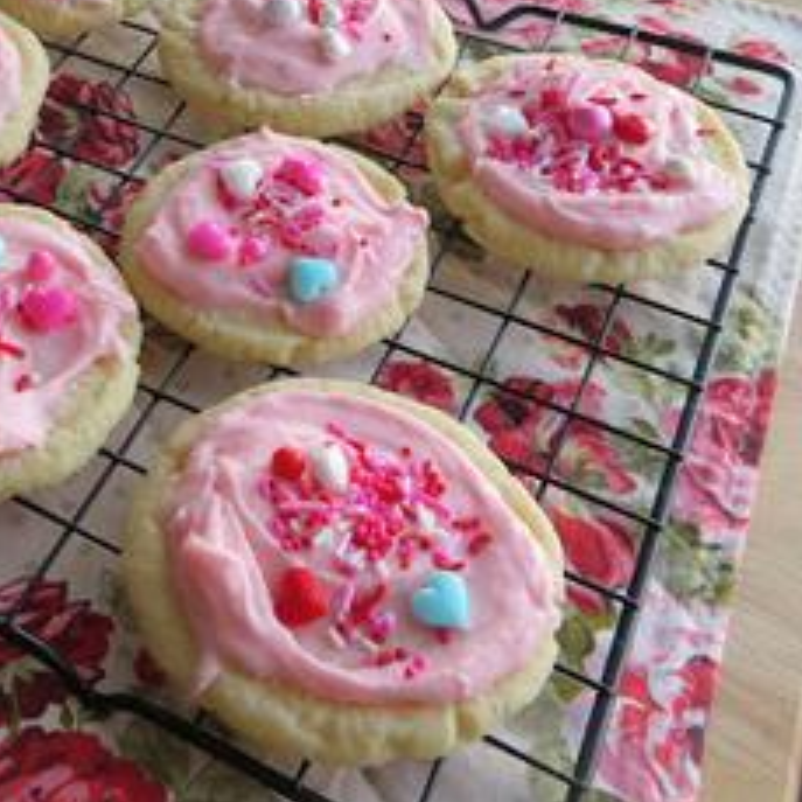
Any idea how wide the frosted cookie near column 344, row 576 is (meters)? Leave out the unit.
0.078
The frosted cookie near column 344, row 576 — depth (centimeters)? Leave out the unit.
37.4
